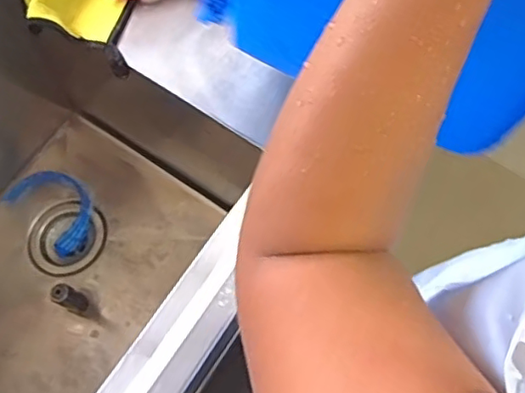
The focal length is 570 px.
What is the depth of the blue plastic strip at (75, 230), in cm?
90.4
